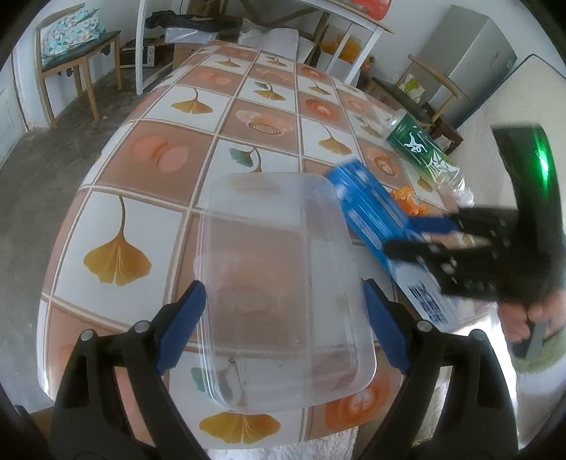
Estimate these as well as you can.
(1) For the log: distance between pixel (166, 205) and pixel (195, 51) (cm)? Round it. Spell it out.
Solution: One hundred eighteen centimetres.
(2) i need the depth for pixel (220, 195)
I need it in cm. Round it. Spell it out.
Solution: Eighteen centimetres.
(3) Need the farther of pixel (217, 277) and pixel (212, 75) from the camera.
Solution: Pixel (212, 75).
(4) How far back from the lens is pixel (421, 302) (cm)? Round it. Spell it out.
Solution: Seventeen centimetres.
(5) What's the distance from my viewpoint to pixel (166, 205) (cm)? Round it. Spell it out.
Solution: Fifteen centimetres.
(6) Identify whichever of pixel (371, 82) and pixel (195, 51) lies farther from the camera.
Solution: Pixel (371, 82).
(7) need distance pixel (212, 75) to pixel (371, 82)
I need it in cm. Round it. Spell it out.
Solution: One hundred thirteen centimetres.
